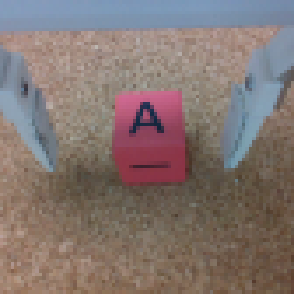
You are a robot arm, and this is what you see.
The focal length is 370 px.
the block est. width ... 3.2cm
the cork depth from viewpoint ... 18.0cm
the block camera distance ... 16.5cm
